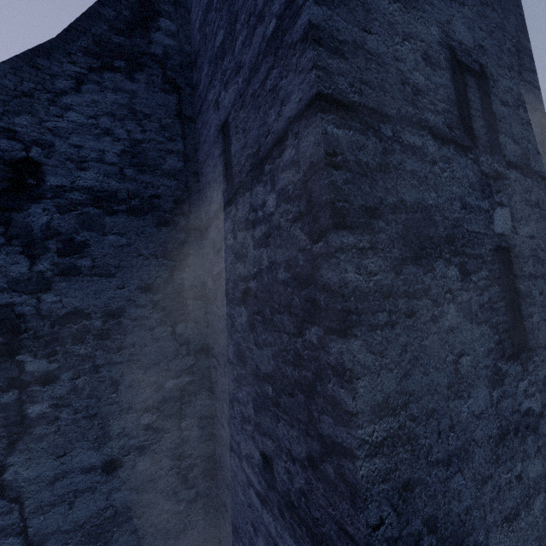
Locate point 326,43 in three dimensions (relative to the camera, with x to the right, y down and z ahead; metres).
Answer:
(0.30, -1.29, 1.53)

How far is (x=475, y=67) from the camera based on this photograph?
2.41 meters

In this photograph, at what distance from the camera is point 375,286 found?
1.45 metres

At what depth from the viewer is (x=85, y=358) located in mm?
2869

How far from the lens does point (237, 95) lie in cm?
244

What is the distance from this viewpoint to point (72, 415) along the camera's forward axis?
276 cm

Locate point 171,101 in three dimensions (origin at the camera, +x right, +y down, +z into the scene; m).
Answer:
(-1.38, -2.32, 3.70)

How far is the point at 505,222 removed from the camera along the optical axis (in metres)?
2.26

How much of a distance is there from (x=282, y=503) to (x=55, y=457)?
2.32 meters

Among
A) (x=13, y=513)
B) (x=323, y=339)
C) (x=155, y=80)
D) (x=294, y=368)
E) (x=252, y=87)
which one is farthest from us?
(x=155, y=80)

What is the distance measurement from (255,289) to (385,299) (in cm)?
104

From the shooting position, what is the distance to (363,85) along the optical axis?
163 cm

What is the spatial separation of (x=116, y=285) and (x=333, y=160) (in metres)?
2.77

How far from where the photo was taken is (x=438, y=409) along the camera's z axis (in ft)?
5.07

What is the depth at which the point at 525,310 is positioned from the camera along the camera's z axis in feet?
7.26

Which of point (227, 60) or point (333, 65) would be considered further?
point (227, 60)

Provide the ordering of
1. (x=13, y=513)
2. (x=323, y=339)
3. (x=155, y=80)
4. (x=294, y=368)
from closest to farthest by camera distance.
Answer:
(x=323, y=339) < (x=294, y=368) < (x=13, y=513) < (x=155, y=80)

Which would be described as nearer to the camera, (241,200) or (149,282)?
(241,200)

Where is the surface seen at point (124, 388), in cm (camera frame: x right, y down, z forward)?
(-162, 127, 299)

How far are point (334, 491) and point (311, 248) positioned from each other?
1262mm

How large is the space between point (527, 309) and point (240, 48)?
326cm

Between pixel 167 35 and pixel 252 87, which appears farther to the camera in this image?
pixel 167 35

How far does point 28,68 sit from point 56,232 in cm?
185
